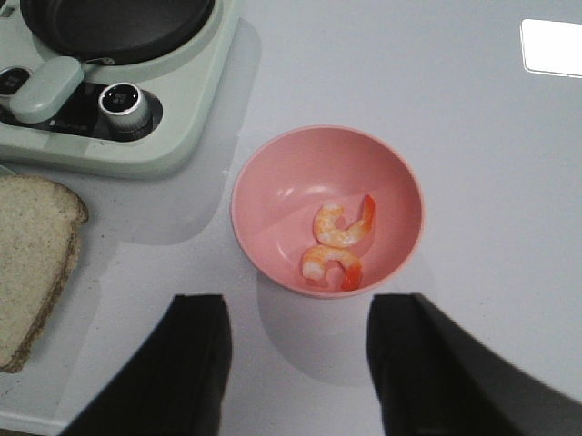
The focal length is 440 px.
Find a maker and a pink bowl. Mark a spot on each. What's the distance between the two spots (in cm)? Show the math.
Maker: at (110, 81), depth ≈ 36.6 cm
Pink bowl: at (314, 165), depth ≈ 35.6 cm
Difference in the image plane ≈ 18.0 cm
Depth difference = 36.6 - 35.6 = 1.0 cm
Total distance = sqrt(difference in the image plane^2 + depth difference^2) = sqrt(18.0^2 + 1.0^2) = 18.0 cm
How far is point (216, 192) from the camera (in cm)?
38.3
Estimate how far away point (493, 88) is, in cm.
43.2
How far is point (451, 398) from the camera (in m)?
0.08
